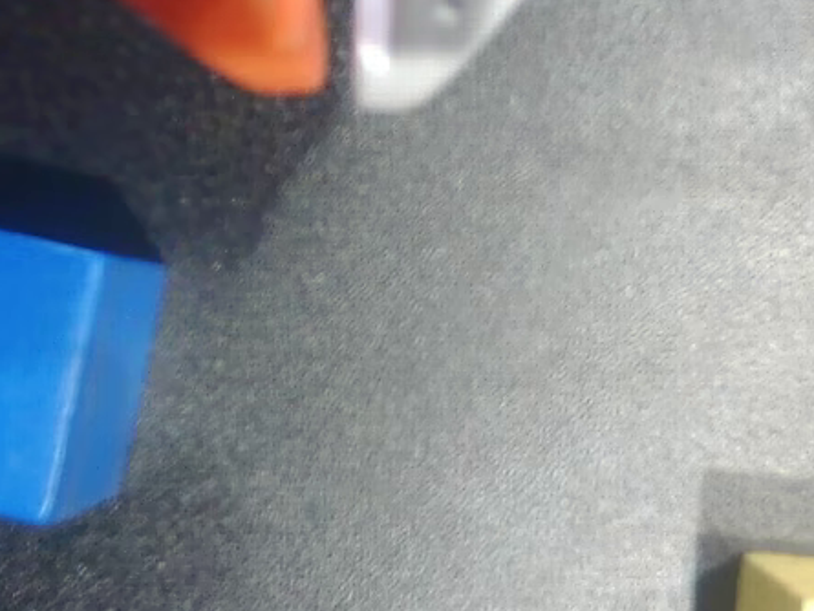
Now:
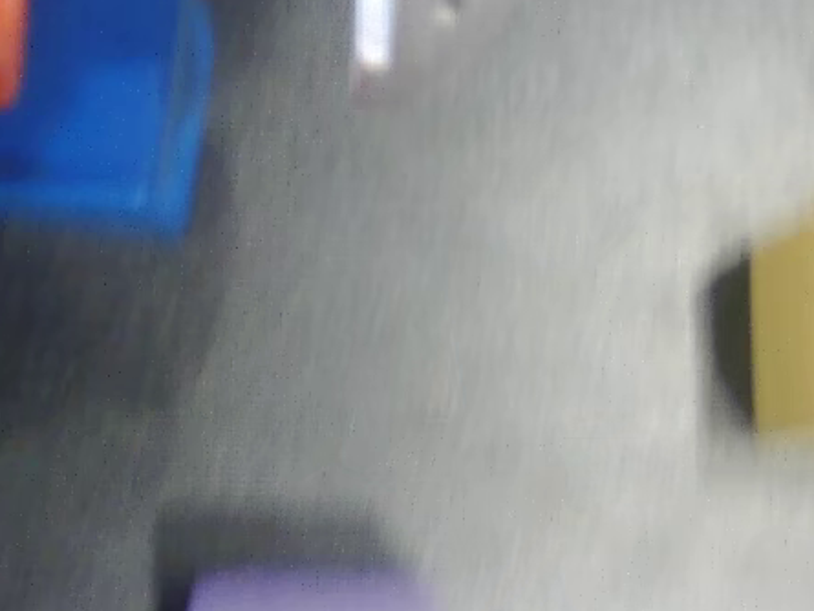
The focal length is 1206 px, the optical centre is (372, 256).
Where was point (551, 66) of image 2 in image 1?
[493, 332]
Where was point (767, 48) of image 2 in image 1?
[695, 325]
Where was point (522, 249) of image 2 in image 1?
[447, 499]
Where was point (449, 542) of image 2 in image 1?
out of view
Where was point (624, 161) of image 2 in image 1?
[549, 425]
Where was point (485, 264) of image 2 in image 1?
[413, 510]
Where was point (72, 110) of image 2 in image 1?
[50, 404]
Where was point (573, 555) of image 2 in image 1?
out of view
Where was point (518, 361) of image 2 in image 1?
[432, 596]
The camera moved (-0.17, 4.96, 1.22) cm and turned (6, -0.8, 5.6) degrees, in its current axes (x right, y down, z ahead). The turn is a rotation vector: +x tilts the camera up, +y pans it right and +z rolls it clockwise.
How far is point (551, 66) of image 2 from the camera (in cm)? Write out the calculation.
In image 1: (493, 332)
Lens distortion: small
Without the rotation = (493, 332) rotated by (-6, 0.8, -5.6) degrees = (525, 447)
Disparity in y = 447 - 66 = 381 px
Pixels from centre = 447 - 256 = 191 px
Depth = (focal length · move down - pixels from centre · move ahead) / disparity = (1206 · 4.96 - 191 · 1.22) / 381 = (5981.76 - 233.02) / 381 = 5748.74 / 381 = 15.1 cm
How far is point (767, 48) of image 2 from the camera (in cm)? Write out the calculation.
In image 1: (695, 325)
Lens distortion: small
Without the rotation = (695, 325) rotated by (-6, 0.8, -5.6) degrees = (728, 420)
Disparity in y = 420 - 48 = 372 px
Pixels from centre = 420 - 256 = 164 px
Depth = (focal length · move down - pixels from centre · move ahead) / disparity = (1206 · 4.96 - 164 · 1.22) / 372 = (5981.76 - 200.08) / 372 = 5781.68 / 372 = 15.5 cm
